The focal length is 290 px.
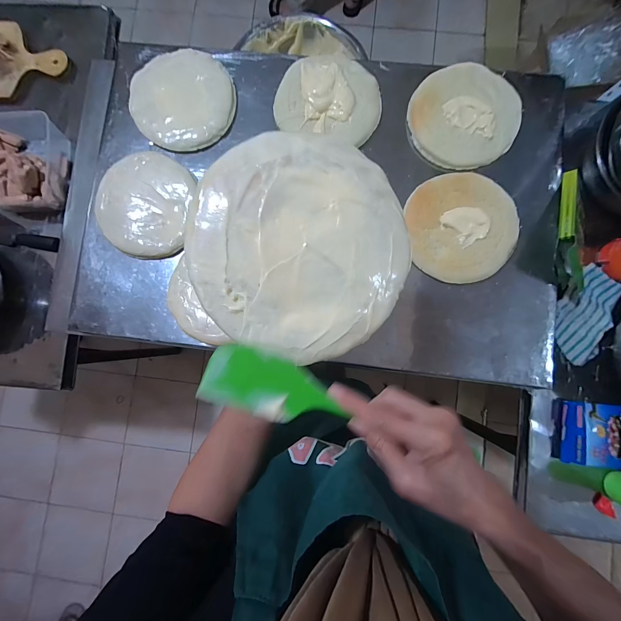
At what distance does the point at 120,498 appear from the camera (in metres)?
1.33

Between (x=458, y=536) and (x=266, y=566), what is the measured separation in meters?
0.15

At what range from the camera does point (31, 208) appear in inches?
25.01

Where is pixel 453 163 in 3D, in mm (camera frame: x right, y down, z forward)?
(270, -277, 549)

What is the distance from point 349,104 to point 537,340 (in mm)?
554

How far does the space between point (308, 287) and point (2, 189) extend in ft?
2.67

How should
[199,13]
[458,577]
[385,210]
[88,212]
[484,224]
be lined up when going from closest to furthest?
[458,577] → [385,210] → [484,224] → [88,212] → [199,13]

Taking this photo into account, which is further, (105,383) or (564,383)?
(105,383)

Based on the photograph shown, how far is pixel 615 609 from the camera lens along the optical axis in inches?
9.02

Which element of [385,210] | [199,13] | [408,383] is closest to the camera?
[385,210]

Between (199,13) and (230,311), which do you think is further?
(199,13)

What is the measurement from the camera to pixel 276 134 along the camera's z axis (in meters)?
0.26

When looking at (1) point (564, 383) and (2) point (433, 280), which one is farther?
(1) point (564, 383)

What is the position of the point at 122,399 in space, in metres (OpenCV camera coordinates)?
(-0.850, 0.401, 1.315)

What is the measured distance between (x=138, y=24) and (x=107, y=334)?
1.80 m

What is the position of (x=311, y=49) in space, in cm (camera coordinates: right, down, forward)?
(0.2, -76.7, 85.4)

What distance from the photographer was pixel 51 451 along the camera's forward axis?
133.4cm

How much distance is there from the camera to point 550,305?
1.730 ft

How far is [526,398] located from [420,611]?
57.8 cm

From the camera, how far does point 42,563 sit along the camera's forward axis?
1.31 metres

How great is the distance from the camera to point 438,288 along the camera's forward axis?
1.750 feet

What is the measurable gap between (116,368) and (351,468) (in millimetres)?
1341

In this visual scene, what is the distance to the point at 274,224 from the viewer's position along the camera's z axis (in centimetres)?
24.8
